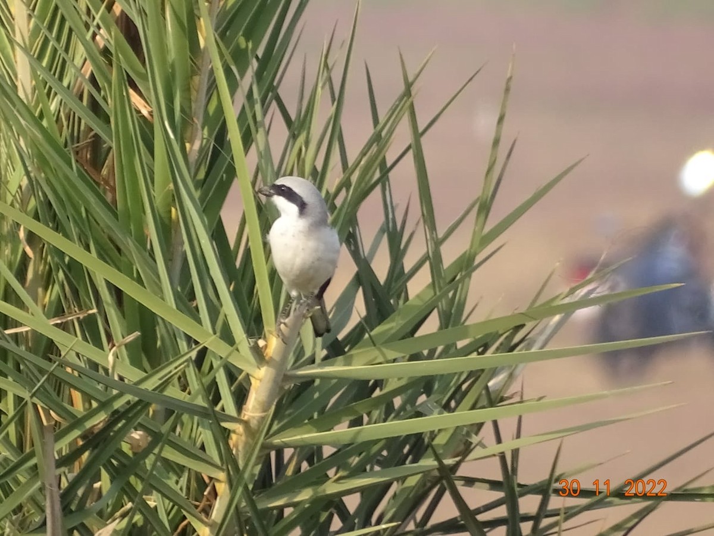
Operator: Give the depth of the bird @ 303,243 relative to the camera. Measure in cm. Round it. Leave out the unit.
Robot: 103
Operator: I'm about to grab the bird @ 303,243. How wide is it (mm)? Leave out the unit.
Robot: 61
